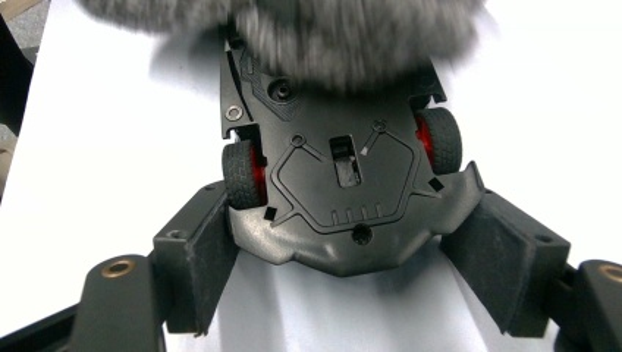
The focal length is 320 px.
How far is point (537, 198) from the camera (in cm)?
11.7
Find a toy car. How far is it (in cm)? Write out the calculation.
Location: (348, 187)
Edge pixels: (227, 147), (481, 183)
Span in the image = sqrt((481 - 227)^2 + (183 - 147)^2) = 257 px
Physical span: about 6.4 cm
Depth = focal length * physical span / span in the image = 320 * 6.4 / 257 = 8.0 cm
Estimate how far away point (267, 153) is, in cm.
8.0
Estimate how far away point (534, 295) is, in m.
0.065
